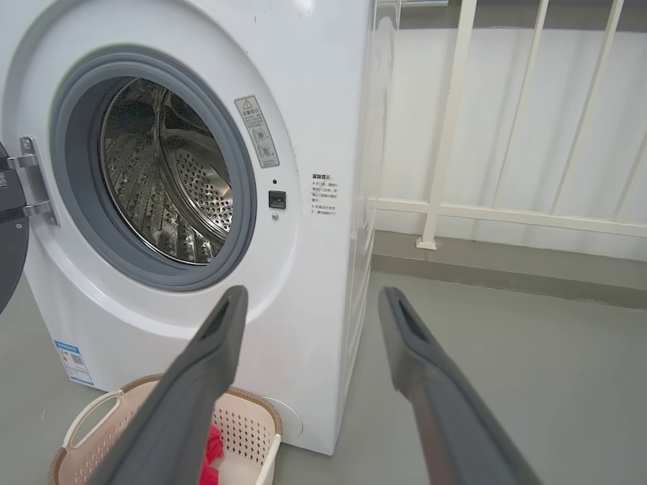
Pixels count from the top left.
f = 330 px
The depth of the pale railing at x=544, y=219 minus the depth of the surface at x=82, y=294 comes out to 68.7 centimetres.
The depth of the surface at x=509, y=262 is 126.6 centimetres.
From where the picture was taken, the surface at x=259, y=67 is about 36.3 centimetres away.
